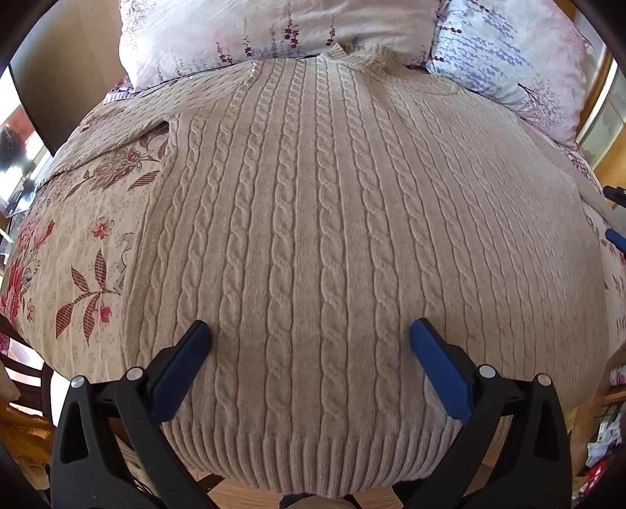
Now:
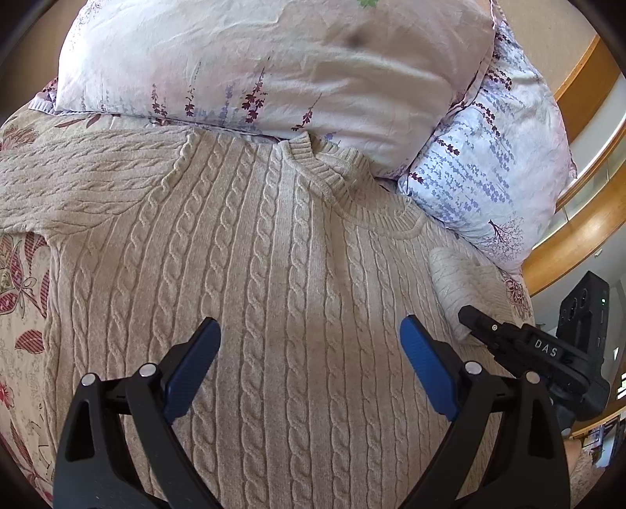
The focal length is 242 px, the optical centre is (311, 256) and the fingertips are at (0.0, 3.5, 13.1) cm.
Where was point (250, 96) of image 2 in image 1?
[288, 30]
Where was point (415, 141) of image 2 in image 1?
[420, 30]
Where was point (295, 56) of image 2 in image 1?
out of view
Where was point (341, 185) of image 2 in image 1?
[372, 63]
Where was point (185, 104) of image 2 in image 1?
[244, 48]
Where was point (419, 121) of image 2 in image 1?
[417, 16]
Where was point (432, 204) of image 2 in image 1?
[459, 75]
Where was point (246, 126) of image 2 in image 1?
[293, 52]
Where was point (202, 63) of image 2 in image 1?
[246, 19]
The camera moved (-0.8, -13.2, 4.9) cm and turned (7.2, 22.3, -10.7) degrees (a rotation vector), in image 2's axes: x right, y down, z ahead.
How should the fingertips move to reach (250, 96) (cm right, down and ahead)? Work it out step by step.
Match in image 1: (288, 30)
Lens distortion: too large to triangulate
Depth by eye ≈ 18.0 cm
Right of the camera ≈ -5.5 cm
Down from the camera ≈ -14.6 cm
From the fingertips = (right, down, depth) - fingertips = (-5.5, -14.6, 18.0) - (0.0, 3.5, 13.1) = (-5.5, -18.1, 4.9) cm
Between the fingers? no
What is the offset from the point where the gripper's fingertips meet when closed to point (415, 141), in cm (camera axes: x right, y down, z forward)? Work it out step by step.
Match in image 1: (420, 30)
Lens distortion: too large to triangulate
Depth by eye ≈ 25.9 cm
Right of the camera ≈ 13.1 cm
Down from the camera ≈ -14.5 cm
From the fingertips = (right, down, depth) - fingertips = (13.1, -14.5, 25.9) - (0.0, 3.5, 13.1) = (13.1, -18.0, 12.8) cm
Between the fingers? no
